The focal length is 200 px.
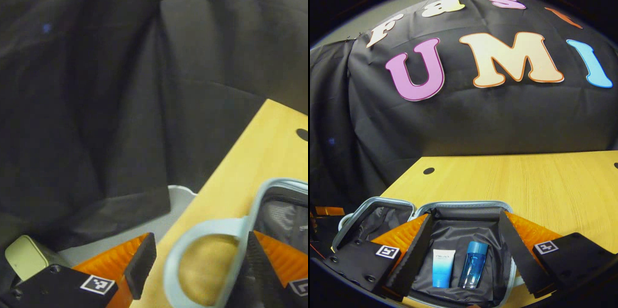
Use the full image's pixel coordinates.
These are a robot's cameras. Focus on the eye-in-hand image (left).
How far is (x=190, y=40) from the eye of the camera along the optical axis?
1.560 feet

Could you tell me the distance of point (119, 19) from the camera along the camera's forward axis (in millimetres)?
379

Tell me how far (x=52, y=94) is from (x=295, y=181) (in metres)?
0.522

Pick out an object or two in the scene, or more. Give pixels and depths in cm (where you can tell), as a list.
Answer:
- wooden table [302,159]: 31.6 cm
- small pale green box [29,256]

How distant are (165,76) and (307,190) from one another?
54.3 cm

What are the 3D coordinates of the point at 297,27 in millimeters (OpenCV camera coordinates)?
(324, -377, 287)

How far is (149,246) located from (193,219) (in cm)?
12.9

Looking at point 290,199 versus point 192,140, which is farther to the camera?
point 192,140

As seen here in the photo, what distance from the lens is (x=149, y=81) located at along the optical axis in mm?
550

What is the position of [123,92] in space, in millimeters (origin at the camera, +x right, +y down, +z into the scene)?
(-95, -199, 540)

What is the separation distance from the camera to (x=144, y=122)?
2.058 feet

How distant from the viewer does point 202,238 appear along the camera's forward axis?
21.0 cm

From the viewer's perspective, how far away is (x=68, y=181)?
22.85 inches

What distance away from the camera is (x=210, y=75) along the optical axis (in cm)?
53.9

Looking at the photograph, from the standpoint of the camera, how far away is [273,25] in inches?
12.94

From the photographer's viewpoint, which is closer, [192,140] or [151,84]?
[151,84]

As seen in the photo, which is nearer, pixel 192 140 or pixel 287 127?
pixel 287 127

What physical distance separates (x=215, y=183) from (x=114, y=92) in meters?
0.402
